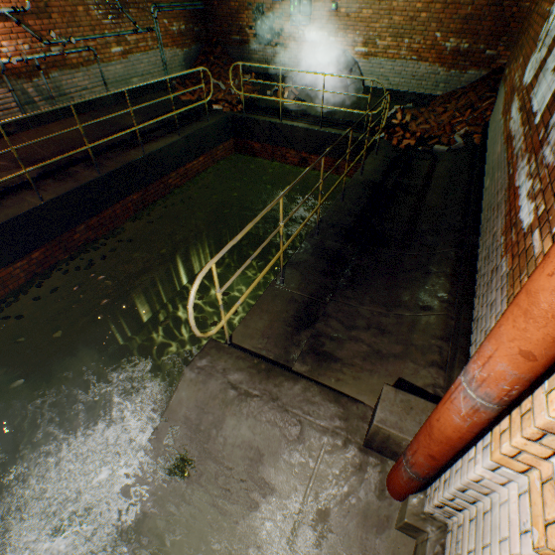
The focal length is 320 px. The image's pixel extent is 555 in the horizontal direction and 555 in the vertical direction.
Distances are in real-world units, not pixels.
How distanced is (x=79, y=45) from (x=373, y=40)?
7.54 m

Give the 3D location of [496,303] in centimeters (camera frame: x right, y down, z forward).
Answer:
(171, 20, 238)

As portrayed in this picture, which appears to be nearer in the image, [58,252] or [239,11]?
[58,252]

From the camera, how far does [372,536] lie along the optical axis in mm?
2251

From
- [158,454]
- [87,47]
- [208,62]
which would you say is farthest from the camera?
[208,62]

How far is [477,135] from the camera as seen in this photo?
23.3 ft

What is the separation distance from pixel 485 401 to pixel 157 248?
347 inches

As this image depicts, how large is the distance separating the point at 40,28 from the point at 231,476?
9464 mm

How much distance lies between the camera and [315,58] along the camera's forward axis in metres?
9.78

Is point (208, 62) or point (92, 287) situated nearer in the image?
point (92, 287)

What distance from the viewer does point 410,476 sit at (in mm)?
1979

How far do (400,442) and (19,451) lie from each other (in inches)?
323

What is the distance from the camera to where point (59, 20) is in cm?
738

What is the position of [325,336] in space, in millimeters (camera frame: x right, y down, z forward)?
(542, 663, 3522)

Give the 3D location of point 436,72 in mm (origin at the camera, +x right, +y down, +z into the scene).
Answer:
(4416, -5641, 8721)

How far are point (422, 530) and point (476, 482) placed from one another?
0.77m

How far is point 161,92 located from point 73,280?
21.2 ft

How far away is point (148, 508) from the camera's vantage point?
2.53 m

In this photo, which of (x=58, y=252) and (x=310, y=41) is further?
(x=310, y=41)

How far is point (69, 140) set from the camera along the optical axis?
7659 mm

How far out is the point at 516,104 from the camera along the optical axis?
4434mm

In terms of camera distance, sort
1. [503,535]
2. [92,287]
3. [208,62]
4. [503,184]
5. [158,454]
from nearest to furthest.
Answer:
[503,535] < [158,454] < [503,184] < [92,287] < [208,62]

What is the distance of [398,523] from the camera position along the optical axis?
85.5 inches
